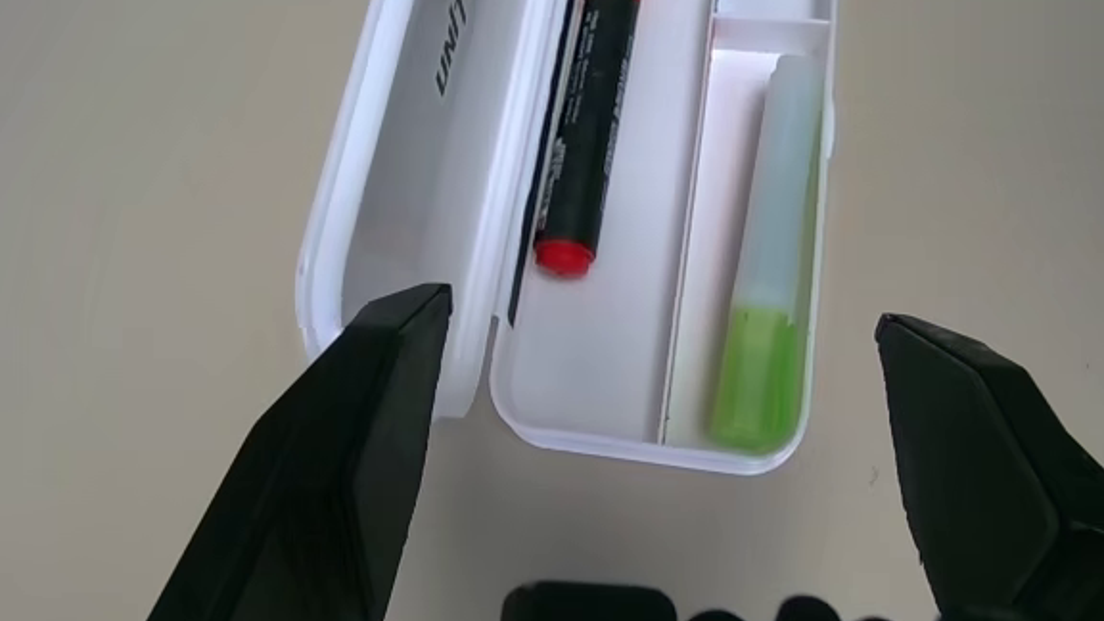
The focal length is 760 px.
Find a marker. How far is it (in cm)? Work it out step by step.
Pixel: (589, 85)
Edge pixels: (565, 91), (622, 101)
Span in the image = √((622 − 565)² + (101 − 91)²) = 58 px
Physical span ≈ 1.8 cm
Distance from the camera = focal length × physical span / span in the image = 760 × 1.8 / 58 = 23.6 cm
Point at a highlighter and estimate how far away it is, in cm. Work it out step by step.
Pixel: (769, 257)
Edge pixels: (750, 453), (806, 61)
Span in the image = √((806 − 750)² + (453 − 61)²) = 396 px
Physical span ≈ 11.6 cm
Distance from the camera = focal length × physical span / span in the image = 760 × 11.6 / 396 = 22.3 cm
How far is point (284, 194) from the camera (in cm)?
25.2
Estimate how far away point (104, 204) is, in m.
0.261
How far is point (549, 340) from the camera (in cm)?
22.1
